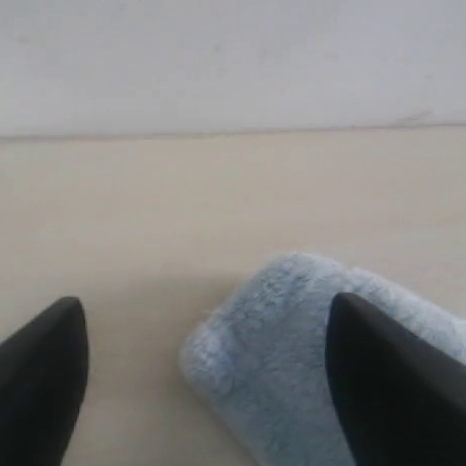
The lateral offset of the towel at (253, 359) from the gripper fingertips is 13 mm right.
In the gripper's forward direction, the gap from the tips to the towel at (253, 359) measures 29 mm.
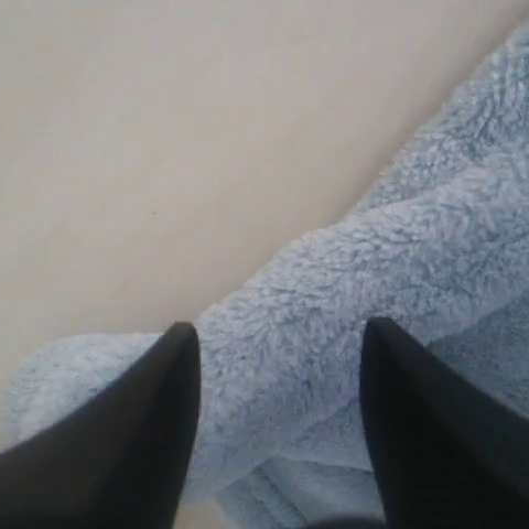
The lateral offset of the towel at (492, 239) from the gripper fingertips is 51 mm right.
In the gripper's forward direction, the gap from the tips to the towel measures 26 mm.
